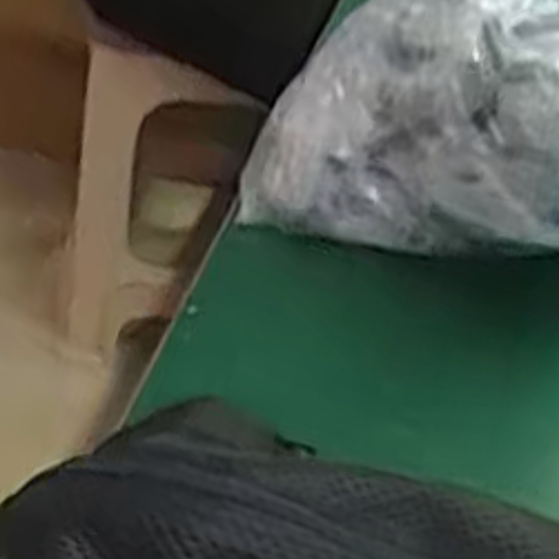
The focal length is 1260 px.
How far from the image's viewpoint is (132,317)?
65.50 inches

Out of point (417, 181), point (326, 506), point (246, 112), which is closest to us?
point (326, 506)

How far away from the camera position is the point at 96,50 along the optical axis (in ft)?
5.071

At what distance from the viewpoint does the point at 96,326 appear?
5.543ft

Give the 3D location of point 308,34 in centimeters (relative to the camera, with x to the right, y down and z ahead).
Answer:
(3.3, -26.9, 140.7)

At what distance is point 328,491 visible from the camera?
1.325ft

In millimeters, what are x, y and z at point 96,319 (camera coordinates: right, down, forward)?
(-243, 54, 1692)

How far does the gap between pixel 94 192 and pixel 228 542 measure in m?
1.286

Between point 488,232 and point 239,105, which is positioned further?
point 239,105

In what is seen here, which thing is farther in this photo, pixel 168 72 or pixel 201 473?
pixel 168 72

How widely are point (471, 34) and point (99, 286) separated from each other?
1.155 meters

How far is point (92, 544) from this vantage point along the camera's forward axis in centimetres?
39.3

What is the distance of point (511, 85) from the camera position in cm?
55.8

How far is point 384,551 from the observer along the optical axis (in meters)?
0.394

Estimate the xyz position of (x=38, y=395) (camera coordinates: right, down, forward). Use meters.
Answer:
(-0.319, 0.154, 1.684)

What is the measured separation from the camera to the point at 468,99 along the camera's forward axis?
22.87 inches

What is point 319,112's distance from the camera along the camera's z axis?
65.0cm

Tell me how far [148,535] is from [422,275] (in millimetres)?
302

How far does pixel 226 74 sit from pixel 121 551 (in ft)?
3.666

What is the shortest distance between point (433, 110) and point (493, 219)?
0.193 feet

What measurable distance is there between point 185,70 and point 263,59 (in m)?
0.090

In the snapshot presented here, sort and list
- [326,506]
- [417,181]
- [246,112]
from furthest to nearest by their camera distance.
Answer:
1. [246,112]
2. [417,181]
3. [326,506]

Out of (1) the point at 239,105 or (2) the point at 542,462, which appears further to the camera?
(1) the point at 239,105
